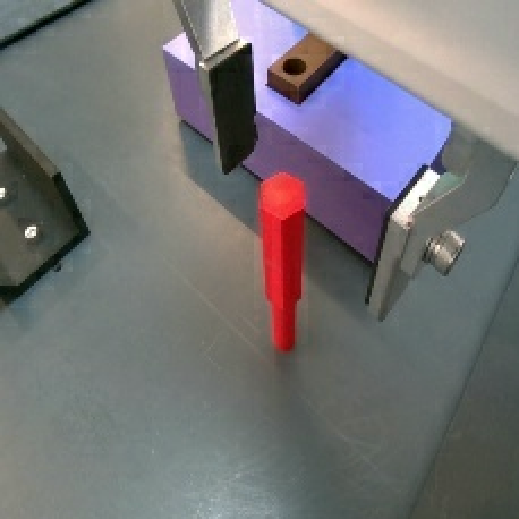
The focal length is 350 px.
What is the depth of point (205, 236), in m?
0.279
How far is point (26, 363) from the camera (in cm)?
23.2
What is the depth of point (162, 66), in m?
0.385
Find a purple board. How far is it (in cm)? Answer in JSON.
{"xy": [356, 141], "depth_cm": 24.4}
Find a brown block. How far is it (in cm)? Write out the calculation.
Location: (300, 71)
Opposite edges: (288, 52), (318, 83)
Span in pixels = √((318 − 288)² + (83 − 52)²) = 43 px
True span ≈ 3.1 cm
Depth = focal length × true span / span in pixels = 350 × 3.1 / 43 = 25.2 cm
